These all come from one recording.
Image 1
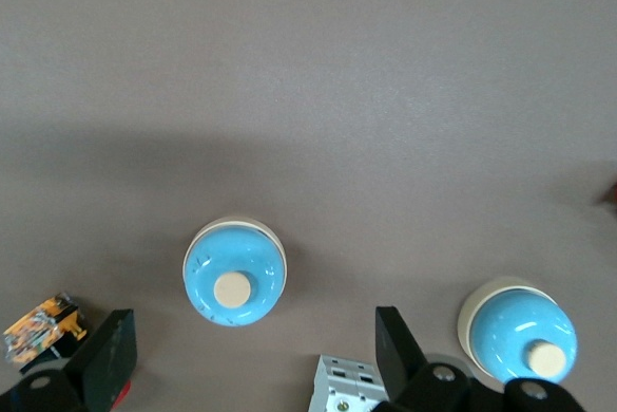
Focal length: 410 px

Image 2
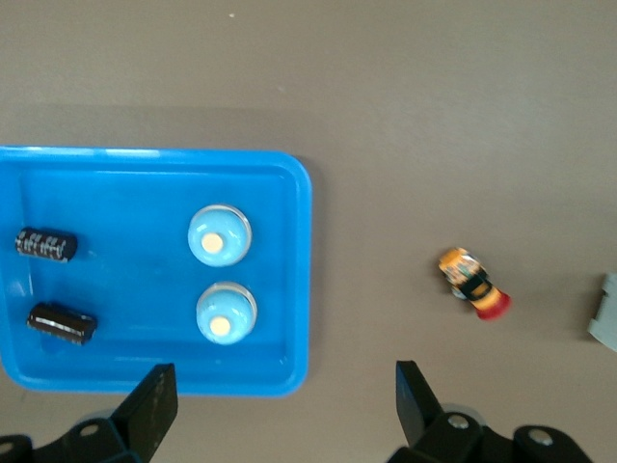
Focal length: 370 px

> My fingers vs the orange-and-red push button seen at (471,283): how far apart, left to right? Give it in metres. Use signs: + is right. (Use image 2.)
0.179
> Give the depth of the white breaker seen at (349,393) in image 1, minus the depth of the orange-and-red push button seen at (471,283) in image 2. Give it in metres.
-0.152
